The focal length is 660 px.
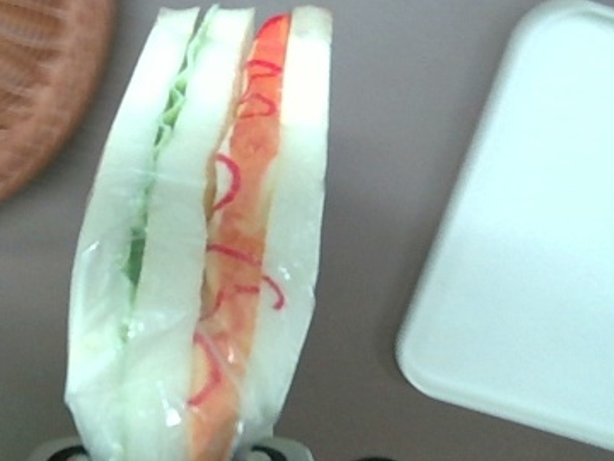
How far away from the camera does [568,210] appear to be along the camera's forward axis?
1.449 feet

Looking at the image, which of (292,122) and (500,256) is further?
(500,256)

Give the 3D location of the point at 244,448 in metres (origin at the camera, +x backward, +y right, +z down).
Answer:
(-0.118, -0.011, 0.038)

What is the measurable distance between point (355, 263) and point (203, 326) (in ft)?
1.081

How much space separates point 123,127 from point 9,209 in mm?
317

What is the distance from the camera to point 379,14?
40.2 cm

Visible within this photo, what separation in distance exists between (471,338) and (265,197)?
35.3cm

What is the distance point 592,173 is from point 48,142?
0.333 meters

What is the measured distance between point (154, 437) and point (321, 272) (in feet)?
1.114

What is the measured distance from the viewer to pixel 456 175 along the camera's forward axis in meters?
0.433

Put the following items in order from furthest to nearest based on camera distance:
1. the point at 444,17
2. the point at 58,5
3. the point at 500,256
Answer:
1. the point at 500,256
2. the point at 444,17
3. the point at 58,5

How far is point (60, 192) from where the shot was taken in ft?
1.377

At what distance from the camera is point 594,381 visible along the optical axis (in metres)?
0.476

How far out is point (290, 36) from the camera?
17.6cm

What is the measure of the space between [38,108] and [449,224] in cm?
26.6

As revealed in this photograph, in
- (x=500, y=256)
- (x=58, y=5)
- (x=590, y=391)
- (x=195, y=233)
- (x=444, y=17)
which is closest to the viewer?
(x=195, y=233)

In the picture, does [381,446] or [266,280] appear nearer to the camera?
[266,280]

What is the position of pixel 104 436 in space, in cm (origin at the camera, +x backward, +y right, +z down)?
(-11.0, -3.4, 3.5)

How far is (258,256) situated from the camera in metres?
0.131

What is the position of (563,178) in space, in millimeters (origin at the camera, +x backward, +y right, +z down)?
(-436, 160, -34)

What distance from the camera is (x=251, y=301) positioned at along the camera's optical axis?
0.126 meters

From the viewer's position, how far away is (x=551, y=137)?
428 millimetres
